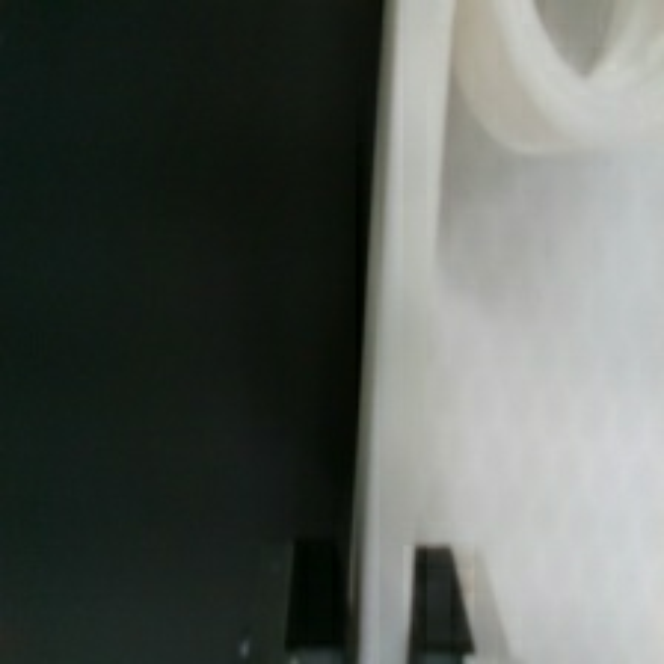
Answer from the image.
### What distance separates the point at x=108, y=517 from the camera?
Somewhere near 124 millimeters.

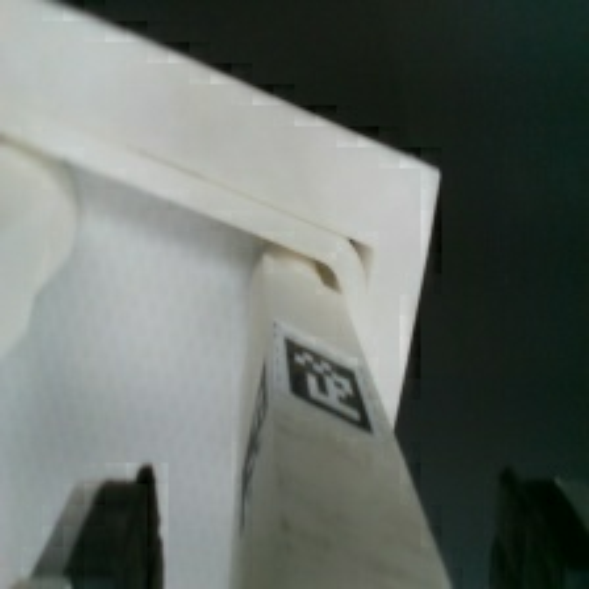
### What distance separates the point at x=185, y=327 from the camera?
Somewhere near 179 millimeters.

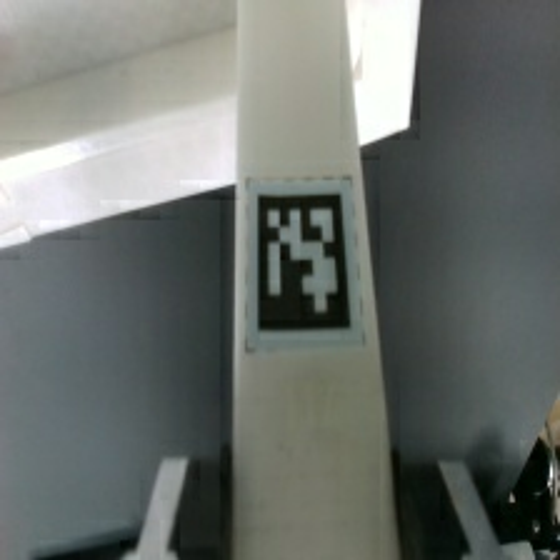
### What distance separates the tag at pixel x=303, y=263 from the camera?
Somewhere near 91 millimeters.

